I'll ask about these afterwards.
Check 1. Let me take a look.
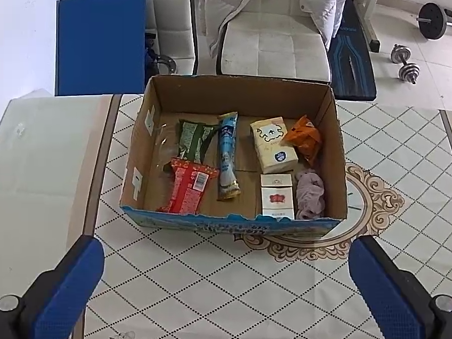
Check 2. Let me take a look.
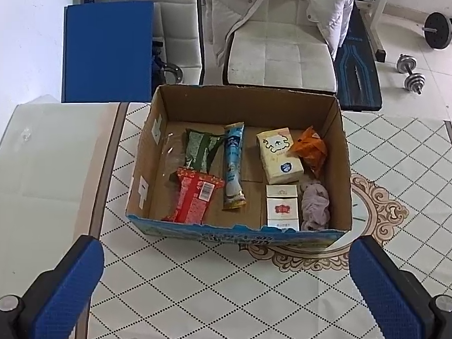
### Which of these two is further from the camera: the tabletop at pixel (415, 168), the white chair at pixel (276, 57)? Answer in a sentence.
Of the tabletop at pixel (415, 168) and the white chair at pixel (276, 57), the one sitting further away is the white chair.

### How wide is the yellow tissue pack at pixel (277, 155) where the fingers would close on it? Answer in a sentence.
To fit around the yellow tissue pack at pixel (277, 155), the fingers should spread 5.9 centimetres.

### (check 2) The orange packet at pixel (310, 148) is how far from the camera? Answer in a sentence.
The estimated depth of the orange packet at pixel (310, 148) from the camera is 54.3 centimetres.

